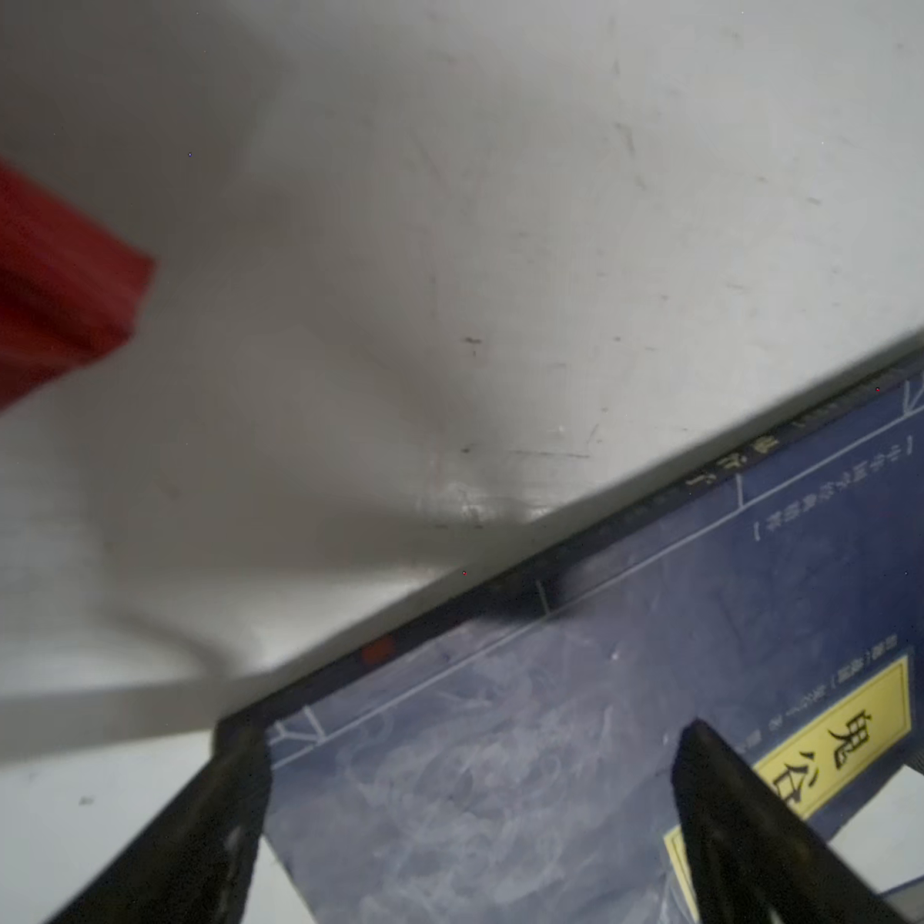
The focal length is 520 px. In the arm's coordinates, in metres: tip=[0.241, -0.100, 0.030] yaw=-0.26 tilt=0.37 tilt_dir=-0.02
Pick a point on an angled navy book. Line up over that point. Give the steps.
Angled navy book: pixel (475, 748)
Where the gripper would land: (455, 710)
Error right in the picture ≈ 0.004 m
Error up in the picture ≈ -0.010 m
Picture right, in the arm's axes = (cos(yaw), sin(yaw)) = (cos(-0.26), sin(-0.26)) = (0.966, -0.257)
Picture up, in the arm's axes = (-sin(yaw), cos(yaw)) = (0.257, 0.966)
Move = error right × picture right + error up × picture up = 0.004 × (0.966, -0.257) + (-0.010) × (0.257, 0.966) = (0.001, -0.011) m
Goal = tip + move = (0.241, -0.100) + (0.001, -0.011) = (0.242, -0.111) m
Length of the move = √(0.001² + (-0.011)²) = 0.011 m
Lined up before moving (within 0.02 m)? 0.011 < 0.02, so yes
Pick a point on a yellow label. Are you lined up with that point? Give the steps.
Yellow label: pixel (835, 748)
Where the gripper would land: (455, 710)
Error right in the picture ≈ 0.115 m
Error up in the picture ≈ -0.052 m
Picture right, in the arm's axes = (cos(yaw), sin(yaw)) = (cos(-0.26), sin(-0.26)) = (0.966, -0.257)
Picture up, in the arm's axes = (-sin(yaw), cos(yaw)) = (0.257, 0.966)
Move = error right × picture right + error up × picture up = 0.115 × (0.966, -0.257) + (-0.052) × (0.257, 0.966) = (0.098, -0.080) m
Goal = tip + move = (0.241, -0.100) + (0.098, -0.080) = (0.339, -0.180) m
Length of the move = √(0.098² + (-0.080)²) = 0.127 m
Lined up (within 0.02 m)? 0.127 ≥ 0.02, so no
